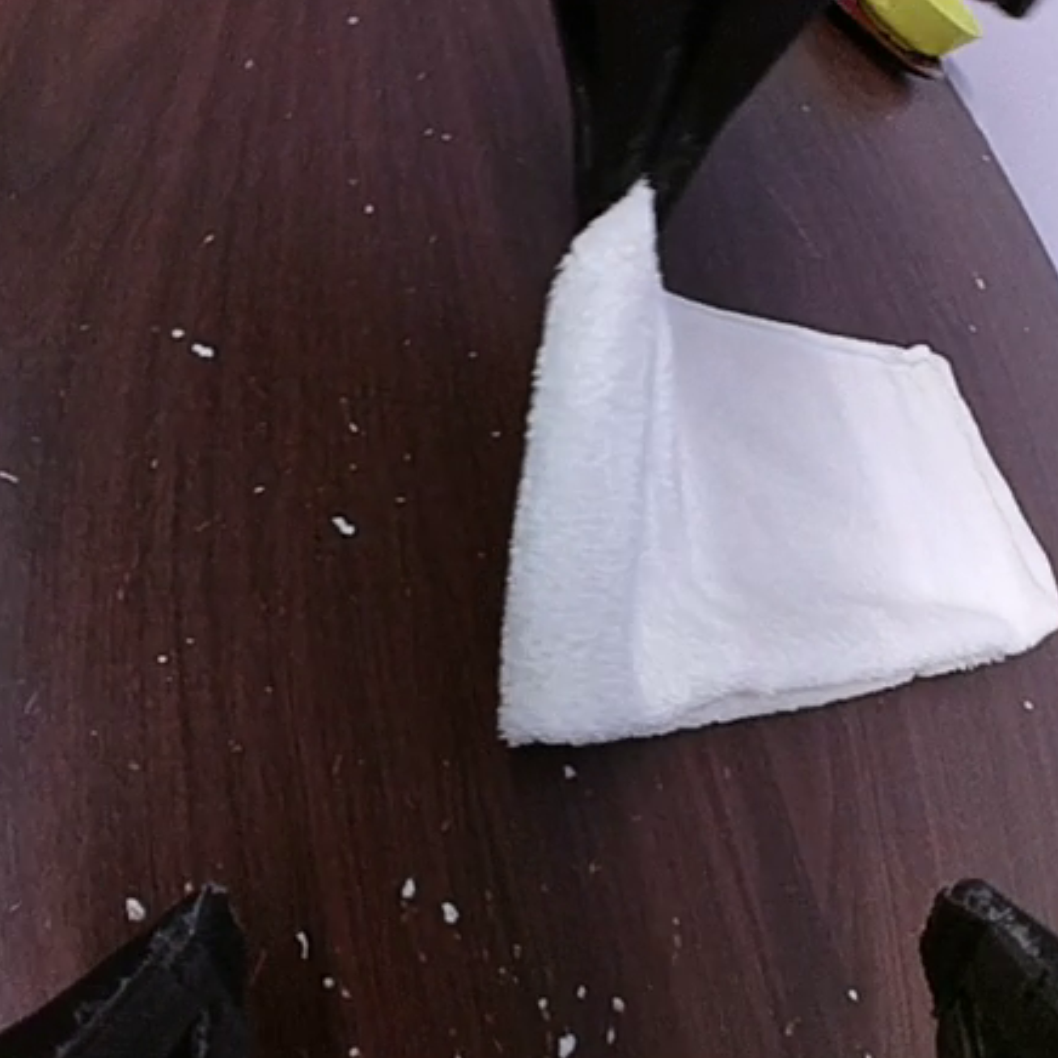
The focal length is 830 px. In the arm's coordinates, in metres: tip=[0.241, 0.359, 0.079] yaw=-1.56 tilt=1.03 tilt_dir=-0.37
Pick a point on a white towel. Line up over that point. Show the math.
White towel: pixel (772, 522)
Going straight down, the gripper lands at: (405, 931)
Error right in the picture: about 0.094 m
Error up in the picture: about 0.108 m
Picture right, in the arm's axes = (cos(yaw), sin(yaw)) = (cos(-1.56), sin(-1.56)) = (0.011, -1.000)
Picture up, in the arm's axes = (-sin(yaw), cos(yaw)) = (1.000, 0.011)
Move = error right * picture right + error up * picture up = 0.094 * (0.011, -1.000) + 0.108 * (1.000, 0.011) = (0.109, -0.093) m
New position = tip + move = (0.241, 0.359) + (0.109, -0.093) = (0.350, 0.266) m
Distance to move = sqrt(0.109^2 + (-0.093)^2) = 0.143 m
Lined up before moving (within 0.02 m)? 0.143 >= 0.02, so no
